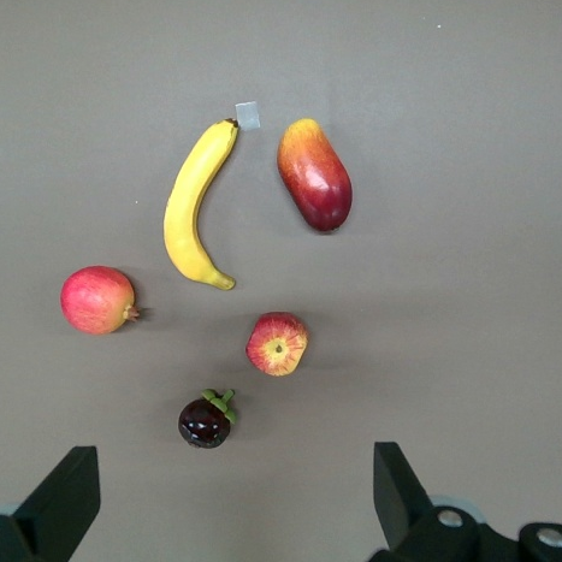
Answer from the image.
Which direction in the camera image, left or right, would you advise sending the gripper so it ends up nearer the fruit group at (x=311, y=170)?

right

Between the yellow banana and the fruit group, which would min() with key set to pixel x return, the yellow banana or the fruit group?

the yellow banana

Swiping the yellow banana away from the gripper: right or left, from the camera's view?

left

